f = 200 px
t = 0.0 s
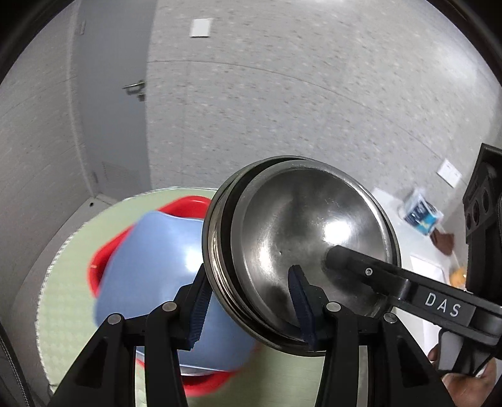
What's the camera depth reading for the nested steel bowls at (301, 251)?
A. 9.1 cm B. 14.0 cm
B
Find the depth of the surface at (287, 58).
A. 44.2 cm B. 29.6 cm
A
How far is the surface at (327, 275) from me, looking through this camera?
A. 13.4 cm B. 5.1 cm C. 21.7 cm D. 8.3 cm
A
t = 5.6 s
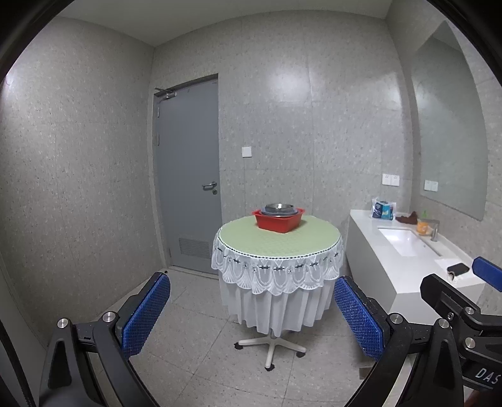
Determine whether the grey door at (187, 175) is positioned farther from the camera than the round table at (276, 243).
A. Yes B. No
A
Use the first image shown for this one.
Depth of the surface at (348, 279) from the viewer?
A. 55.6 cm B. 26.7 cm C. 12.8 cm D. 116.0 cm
C
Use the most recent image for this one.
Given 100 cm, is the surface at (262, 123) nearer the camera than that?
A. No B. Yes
A
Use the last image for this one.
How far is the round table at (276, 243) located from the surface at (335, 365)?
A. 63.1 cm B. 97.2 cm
B
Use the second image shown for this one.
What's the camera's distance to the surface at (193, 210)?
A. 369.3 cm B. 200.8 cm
B
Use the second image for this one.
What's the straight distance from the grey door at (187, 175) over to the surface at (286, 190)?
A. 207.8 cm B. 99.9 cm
B
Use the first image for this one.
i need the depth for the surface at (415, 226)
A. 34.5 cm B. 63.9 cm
B
